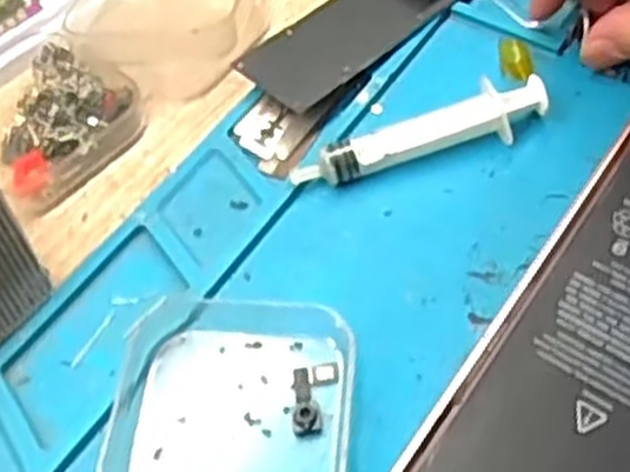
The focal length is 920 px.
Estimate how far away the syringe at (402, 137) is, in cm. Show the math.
Opposite edges: (292, 170), (549, 109)
True size ≈ 9.0 cm
Size in the image = √((549 − 292)² + (170 − 109)²) = 264 px
Depth = focal length × true size ÷ size in the image = 920 × 9.0 ÷ 264 = 31.4 cm
